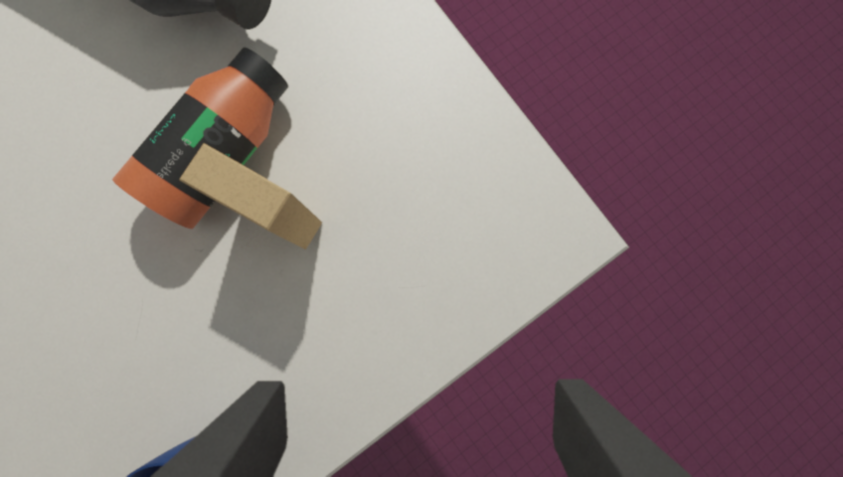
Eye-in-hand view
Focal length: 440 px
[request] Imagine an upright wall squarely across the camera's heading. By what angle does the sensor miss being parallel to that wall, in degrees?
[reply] 82
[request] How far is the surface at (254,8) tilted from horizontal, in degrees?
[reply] 90
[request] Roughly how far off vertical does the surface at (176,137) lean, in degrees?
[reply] 90
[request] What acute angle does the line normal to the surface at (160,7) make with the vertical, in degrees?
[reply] 82
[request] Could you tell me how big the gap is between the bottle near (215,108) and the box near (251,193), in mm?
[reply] 6
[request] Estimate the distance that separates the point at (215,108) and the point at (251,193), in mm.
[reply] 64
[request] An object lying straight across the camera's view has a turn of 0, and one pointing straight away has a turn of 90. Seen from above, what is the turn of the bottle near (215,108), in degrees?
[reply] 55
